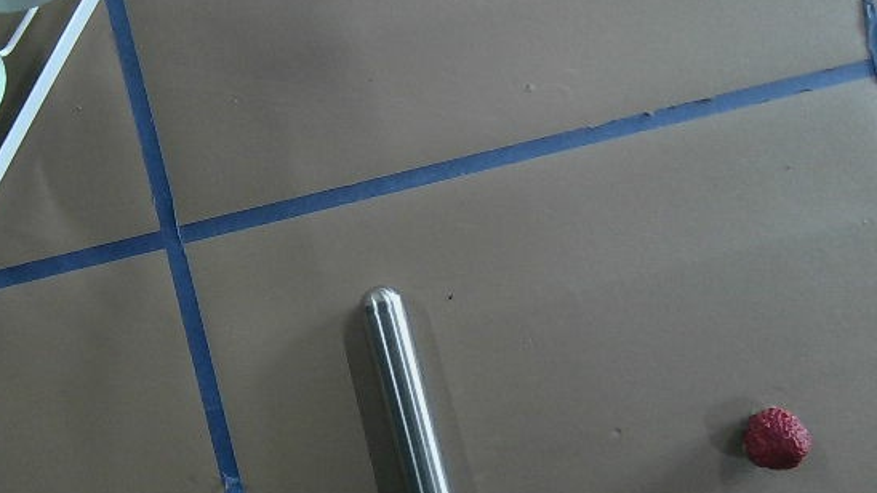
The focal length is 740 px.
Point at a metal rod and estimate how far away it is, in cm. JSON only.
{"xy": [391, 340], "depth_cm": 38.2}
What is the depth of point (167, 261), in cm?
39.2
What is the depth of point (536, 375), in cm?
39.8
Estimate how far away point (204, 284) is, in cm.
39.2
